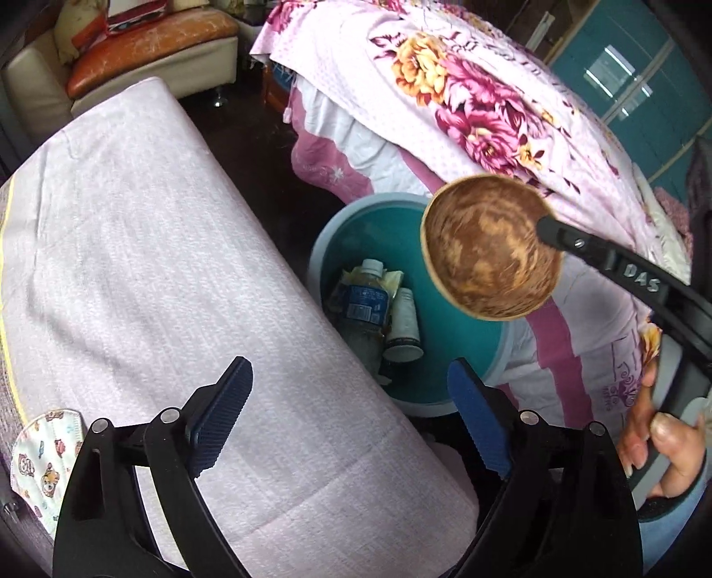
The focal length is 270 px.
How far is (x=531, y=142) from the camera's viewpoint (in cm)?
23.0

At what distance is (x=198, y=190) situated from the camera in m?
0.170

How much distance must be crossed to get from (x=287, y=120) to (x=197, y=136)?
46.3 centimetres

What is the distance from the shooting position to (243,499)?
11.0cm

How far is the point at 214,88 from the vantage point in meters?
0.802

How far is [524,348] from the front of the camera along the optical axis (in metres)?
0.349

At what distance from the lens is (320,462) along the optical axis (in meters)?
0.130

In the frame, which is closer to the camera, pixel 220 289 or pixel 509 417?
pixel 509 417

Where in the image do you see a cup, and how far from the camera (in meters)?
(404,327), 0.375 meters

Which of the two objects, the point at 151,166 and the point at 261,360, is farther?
the point at 151,166

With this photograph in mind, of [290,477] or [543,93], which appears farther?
[543,93]

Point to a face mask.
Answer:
[40,458]

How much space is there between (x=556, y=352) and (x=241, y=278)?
39.2cm

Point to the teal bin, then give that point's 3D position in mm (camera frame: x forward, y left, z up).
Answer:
(439, 346), at (390, -137, -86)

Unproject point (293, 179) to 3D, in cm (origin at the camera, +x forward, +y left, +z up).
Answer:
(84.9, 18.2, 36.8)

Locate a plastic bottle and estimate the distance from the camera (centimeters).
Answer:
(365,303), 34.5 centimeters

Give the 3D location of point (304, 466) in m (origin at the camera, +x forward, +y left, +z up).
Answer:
(0.127, 0.024, -0.098)

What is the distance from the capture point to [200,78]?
0.652 meters

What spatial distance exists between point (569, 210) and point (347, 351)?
0.919 ft

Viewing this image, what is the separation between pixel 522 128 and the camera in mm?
226

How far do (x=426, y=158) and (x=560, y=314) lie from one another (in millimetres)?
274
